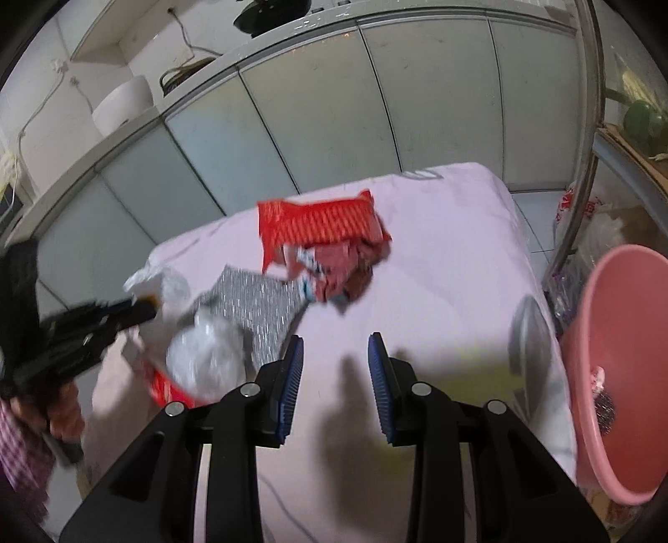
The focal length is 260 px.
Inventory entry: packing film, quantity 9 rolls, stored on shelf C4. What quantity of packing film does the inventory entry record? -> 9 rolls
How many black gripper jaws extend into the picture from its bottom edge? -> Two black gripper jaws extend from the bottom edge.
Which is closer to where the photo was taken from, the silver sheet seen at (254, 309) or the spot at pixel (246, 263)? -> silver sheet seen at (254, 309)
How far is the spot at pixel (435, 361) from me, looking through this camera? Use m. Number only. -> 0.148
the spot at pixel (195, 112) further from lens than the red wrapper seen at (317, 226) -> yes
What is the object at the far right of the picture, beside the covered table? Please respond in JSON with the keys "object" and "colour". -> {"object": "plastic tub", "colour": "pink"}
distance the silver sheet seen at (254, 309) and the spot at pixel (406, 322)
Use m. Number only. -> 0.129
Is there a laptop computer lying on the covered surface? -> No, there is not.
